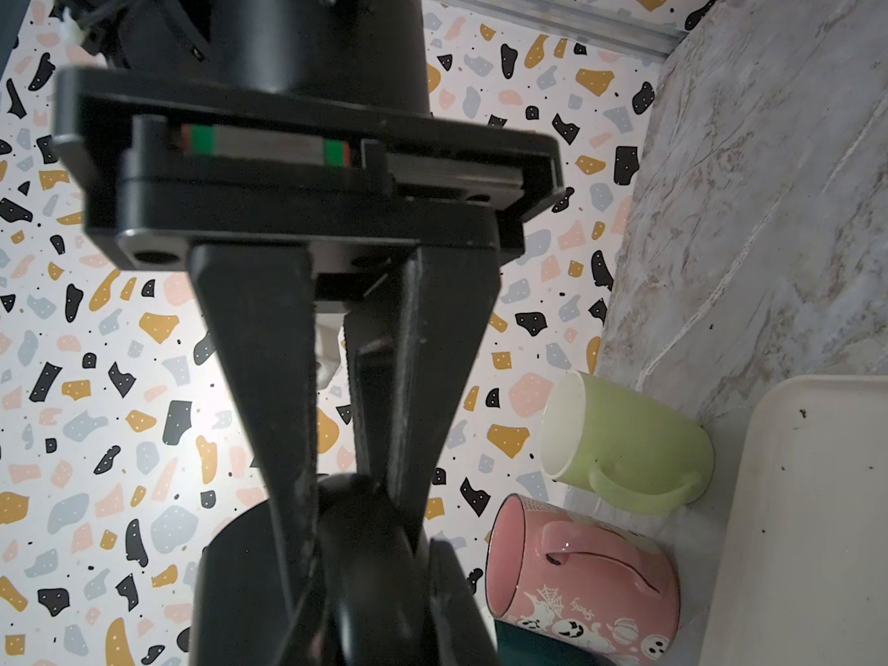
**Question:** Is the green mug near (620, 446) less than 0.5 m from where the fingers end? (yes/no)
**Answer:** Yes.

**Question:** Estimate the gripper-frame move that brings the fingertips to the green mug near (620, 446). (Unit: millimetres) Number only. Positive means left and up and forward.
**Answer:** -159, -119, 170

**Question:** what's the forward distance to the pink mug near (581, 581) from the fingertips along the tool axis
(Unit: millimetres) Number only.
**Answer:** 131

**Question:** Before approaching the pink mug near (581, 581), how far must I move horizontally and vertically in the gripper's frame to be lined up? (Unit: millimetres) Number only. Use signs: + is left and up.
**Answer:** -131, -197

